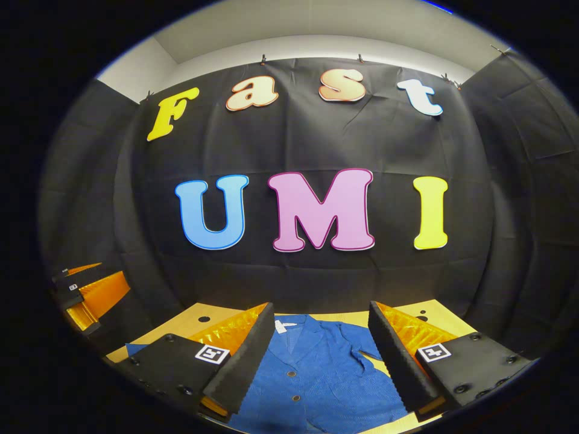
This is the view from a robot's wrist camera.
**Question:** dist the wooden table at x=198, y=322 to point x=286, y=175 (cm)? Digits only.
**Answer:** 75.7

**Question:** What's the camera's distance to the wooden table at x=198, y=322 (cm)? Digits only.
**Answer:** 62.6

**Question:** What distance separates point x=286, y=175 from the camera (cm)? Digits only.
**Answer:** 66.0

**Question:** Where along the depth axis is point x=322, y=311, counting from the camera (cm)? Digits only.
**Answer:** 69.7

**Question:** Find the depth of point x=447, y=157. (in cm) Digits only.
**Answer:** 56.9

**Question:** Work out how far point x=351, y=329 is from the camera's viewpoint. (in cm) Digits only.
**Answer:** 54.0

